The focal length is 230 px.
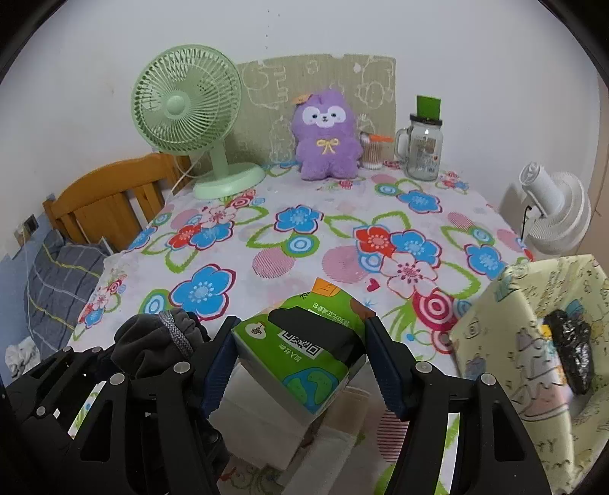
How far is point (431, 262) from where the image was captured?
0.26 meters

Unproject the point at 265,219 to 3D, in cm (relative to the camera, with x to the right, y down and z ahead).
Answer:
(-5.9, -6.4, 36.0)

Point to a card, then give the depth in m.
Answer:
(302, 99), 0.433 m

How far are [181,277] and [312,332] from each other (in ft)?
0.78

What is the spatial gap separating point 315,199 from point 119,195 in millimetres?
690

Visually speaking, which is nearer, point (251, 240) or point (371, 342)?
point (371, 342)

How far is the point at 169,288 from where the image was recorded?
0.866 feet

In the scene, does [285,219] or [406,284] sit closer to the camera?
[406,284]

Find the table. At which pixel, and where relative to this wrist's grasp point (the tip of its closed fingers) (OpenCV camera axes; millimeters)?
(343,236), offset (52, -69, 176)

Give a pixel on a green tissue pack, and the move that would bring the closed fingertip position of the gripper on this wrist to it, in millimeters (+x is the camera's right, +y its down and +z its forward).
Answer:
[305, 350], offset (0, 3, -31)

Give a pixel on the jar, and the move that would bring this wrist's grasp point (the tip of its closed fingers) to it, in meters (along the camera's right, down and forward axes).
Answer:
[423, 147], offset (0.243, -0.267, 0.260)

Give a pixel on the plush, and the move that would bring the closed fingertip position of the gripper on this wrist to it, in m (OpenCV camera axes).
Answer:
(326, 143), offset (0.045, -0.268, 0.289)

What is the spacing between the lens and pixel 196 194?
461mm

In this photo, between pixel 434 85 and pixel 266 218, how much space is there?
0.54 meters

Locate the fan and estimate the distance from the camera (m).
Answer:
(190, 110), 0.293 m

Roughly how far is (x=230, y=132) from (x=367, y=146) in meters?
0.34

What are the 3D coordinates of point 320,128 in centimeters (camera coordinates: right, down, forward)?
(3.6, -26.3, 41.4)

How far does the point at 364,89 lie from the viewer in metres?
0.43

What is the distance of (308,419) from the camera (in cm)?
8.6

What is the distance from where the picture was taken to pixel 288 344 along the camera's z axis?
4.00 inches

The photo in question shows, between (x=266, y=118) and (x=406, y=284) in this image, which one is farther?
(x=266, y=118)

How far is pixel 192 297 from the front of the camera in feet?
0.82

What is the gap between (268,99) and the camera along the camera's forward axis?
46.5cm
